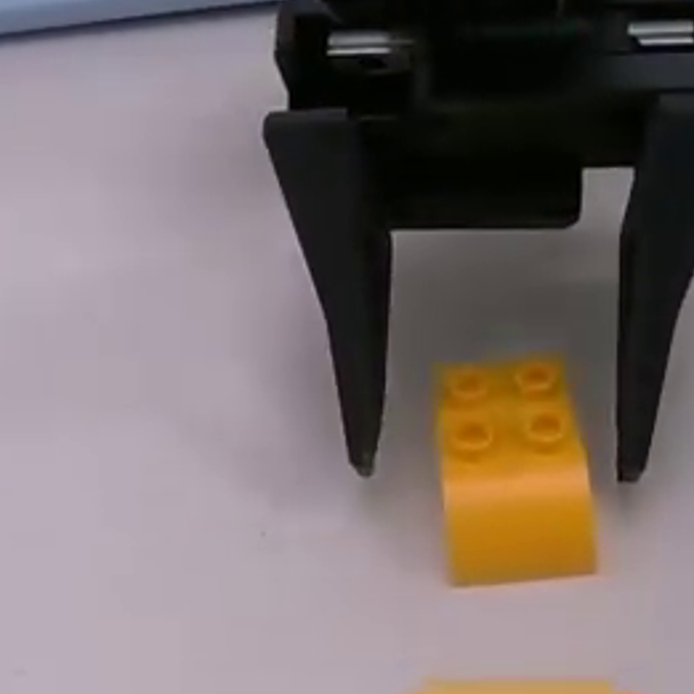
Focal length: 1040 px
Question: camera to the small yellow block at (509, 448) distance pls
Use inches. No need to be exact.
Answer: 9 inches

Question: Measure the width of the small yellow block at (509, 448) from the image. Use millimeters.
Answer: 30 millimeters

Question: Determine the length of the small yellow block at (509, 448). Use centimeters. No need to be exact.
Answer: 5 centimeters

